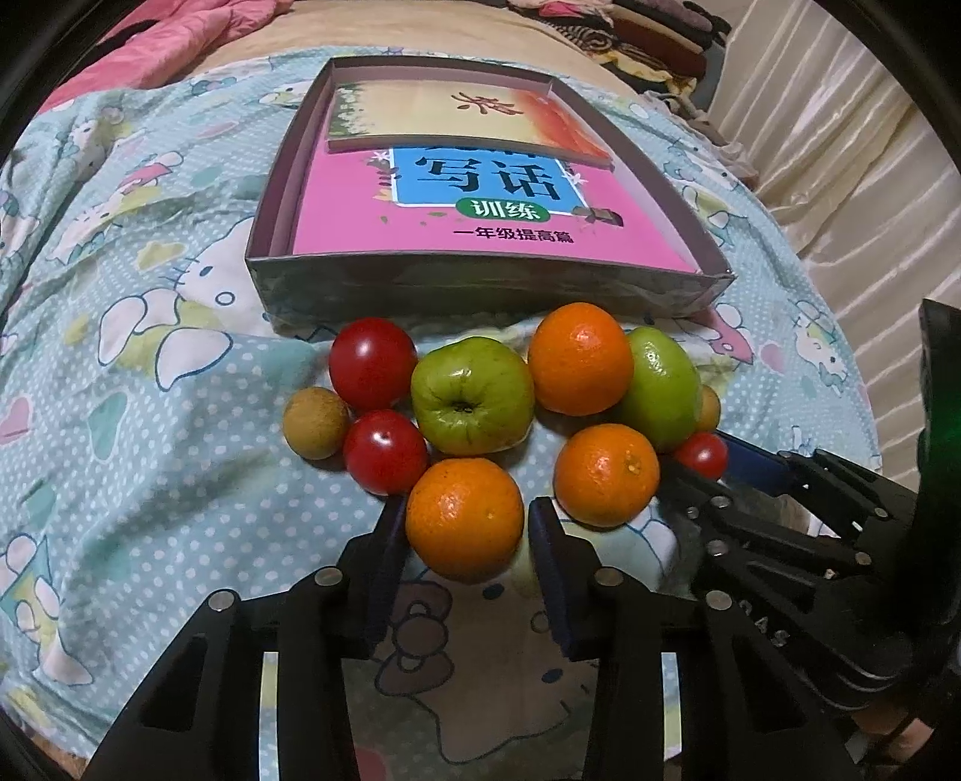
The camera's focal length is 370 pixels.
<question>If the small orange fruit at pixel x=605, y=470 and the red tomato at pixel x=385, y=451 swapped places, which one would move leftward in the picture, the red tomato at pixel x=385, y=451 or the small orange fruit at pixel x=605, y=470?</question>
<answer>the small orange fruit</answer>
<question>If a robot mixed up left and right and fetched what it thought was the left one of the red tomato at pixel x=385, y=451 and the small orange fruit at pixel x=605, y=470 in this image, which would it bring, the small orange fruit at pixel x=605, y=470 or the red tomato at pixel x=385, y=451?</question>
<answer>the small orange fruit</answer>
